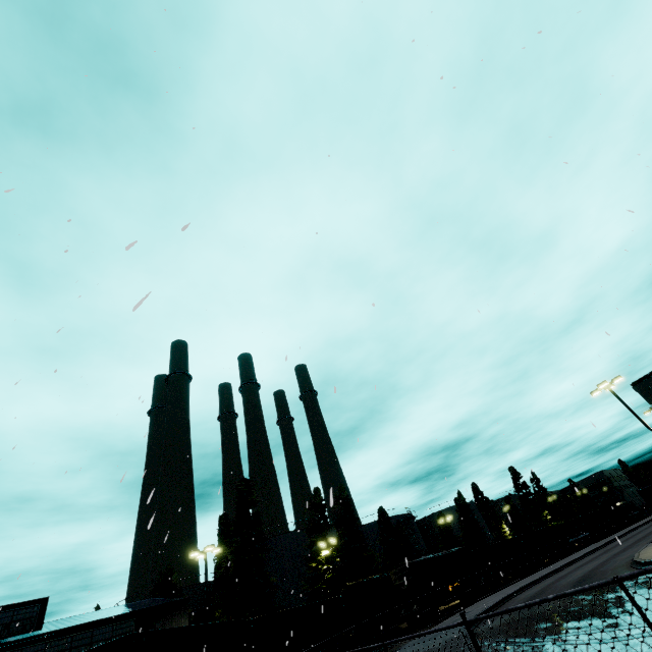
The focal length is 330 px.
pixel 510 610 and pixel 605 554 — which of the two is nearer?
pixel 510 610

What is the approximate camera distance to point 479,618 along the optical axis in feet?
12.1

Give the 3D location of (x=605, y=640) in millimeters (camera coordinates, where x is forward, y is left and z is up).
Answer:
(8930, -7660, -8609)

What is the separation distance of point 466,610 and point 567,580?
385 inches

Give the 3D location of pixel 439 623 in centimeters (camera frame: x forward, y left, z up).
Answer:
(2866, -998, -2619)

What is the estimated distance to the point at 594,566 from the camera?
27.8 m

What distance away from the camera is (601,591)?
17.5m

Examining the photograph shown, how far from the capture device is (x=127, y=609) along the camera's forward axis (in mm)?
27297

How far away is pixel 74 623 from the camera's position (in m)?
24.1

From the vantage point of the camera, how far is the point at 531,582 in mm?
32250

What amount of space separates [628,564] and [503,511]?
6814cm

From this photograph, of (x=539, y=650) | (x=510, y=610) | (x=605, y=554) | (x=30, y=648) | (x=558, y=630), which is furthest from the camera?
(x=605, y=554)

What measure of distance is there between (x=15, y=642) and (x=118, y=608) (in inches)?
403

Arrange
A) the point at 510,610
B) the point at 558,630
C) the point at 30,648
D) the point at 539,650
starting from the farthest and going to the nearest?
the point at 30,648
the point at 558,630
the point at 539,650
the point at 510,610

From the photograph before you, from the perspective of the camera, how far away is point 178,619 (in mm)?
26609

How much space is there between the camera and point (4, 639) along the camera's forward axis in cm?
2298

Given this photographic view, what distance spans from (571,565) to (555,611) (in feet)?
93.2

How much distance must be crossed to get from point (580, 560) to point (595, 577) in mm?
22036

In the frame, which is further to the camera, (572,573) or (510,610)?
(572,573)

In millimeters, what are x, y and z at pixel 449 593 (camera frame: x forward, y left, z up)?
(33875, -12862, -27788)

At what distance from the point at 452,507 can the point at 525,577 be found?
2791cm

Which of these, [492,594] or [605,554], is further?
[492,594]

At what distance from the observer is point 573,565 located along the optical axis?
36031 mm
